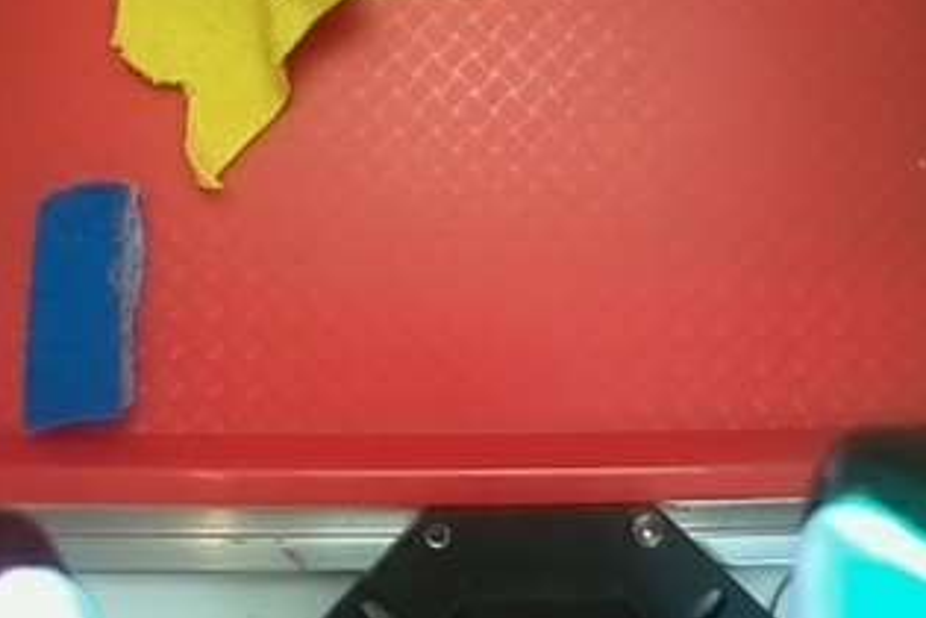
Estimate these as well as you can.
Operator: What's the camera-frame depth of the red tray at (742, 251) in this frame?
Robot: 31.1 centimeters
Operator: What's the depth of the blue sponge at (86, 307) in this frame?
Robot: 29.4 centimeters
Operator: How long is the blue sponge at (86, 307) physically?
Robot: 7.4 centimeters
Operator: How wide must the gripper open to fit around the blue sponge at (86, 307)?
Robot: 3.3 centimeters
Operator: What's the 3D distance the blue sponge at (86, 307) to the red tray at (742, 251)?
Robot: 20.6 centimeters
